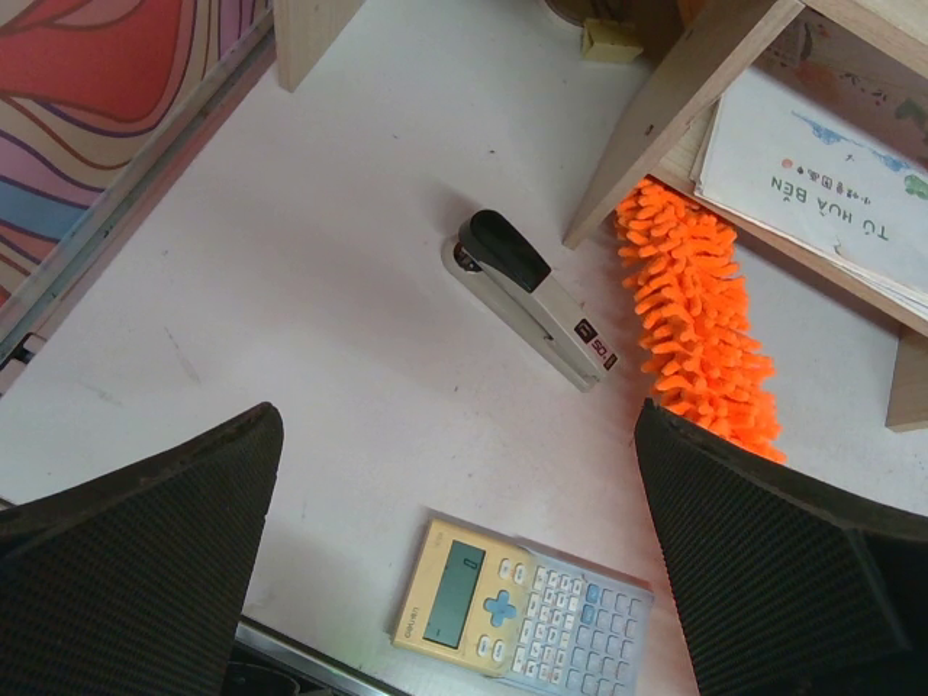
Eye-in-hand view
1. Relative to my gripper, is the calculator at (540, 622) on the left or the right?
Right
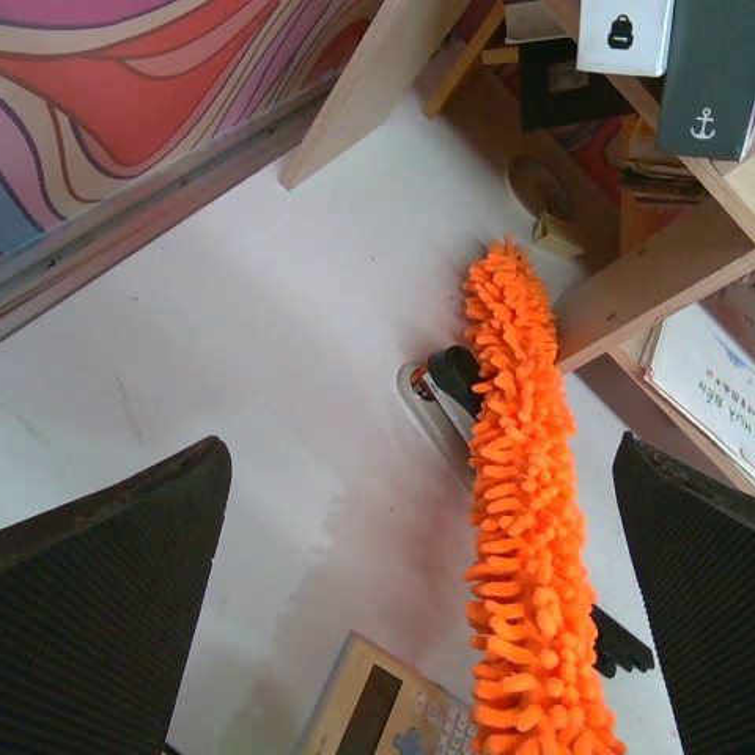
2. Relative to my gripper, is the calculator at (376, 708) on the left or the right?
Left
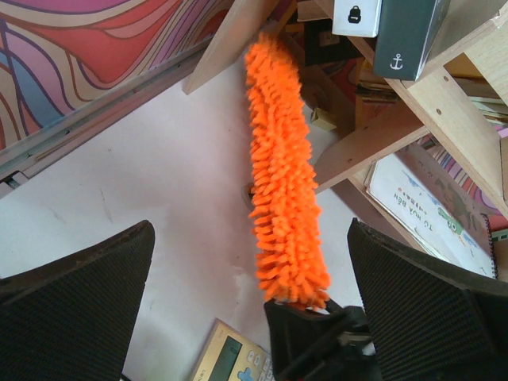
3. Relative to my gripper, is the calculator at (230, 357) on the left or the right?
Left
